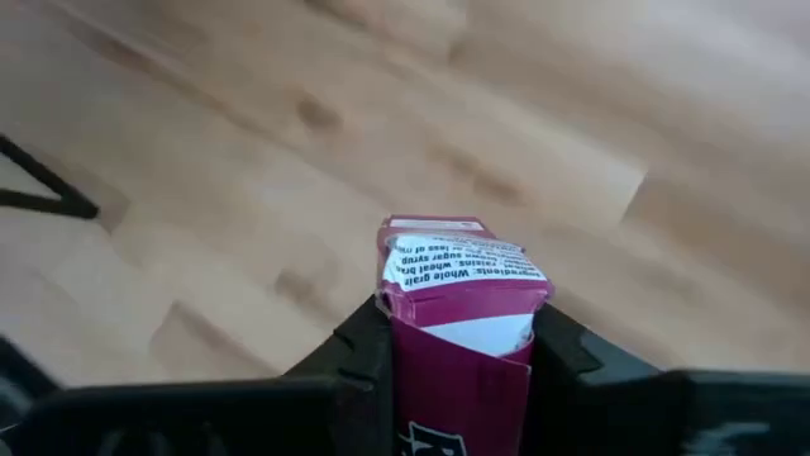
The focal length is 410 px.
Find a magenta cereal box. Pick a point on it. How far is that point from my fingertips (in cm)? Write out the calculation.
Where the fingertips would meet: at (452, 299), depth ~ 10.9 cm
Magenta cereal box: at (458, 316), depth ~ 7.8 cm
Forward = object depth - fingertip depth = 7.8 - 10.9 = -3.1 cm
Right of the fingertips ~ -0.2 cm
Down from the fingertips ~ -0.2 cm
Total distance = sqrt(forward**2 + right**2 + down**2) = sqrt((-3.1)**2 + (-0.2)**2 + (-0.2)**2) = 3.1 cm
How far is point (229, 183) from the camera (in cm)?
28.7
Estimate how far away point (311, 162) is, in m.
0.279
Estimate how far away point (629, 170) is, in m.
0.245
